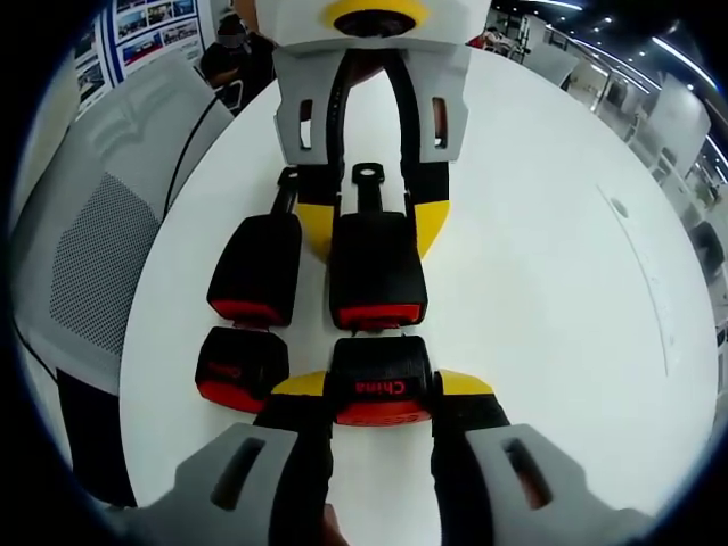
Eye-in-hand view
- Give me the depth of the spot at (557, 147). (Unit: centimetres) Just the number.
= 27.7
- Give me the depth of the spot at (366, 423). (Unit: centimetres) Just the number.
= 10.5
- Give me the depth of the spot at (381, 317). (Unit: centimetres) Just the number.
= 12.7
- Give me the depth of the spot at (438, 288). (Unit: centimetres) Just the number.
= 15.9
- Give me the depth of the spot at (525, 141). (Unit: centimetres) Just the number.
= 27.5
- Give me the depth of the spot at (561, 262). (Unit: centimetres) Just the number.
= 17.0
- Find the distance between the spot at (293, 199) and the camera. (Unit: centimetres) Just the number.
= 18.8
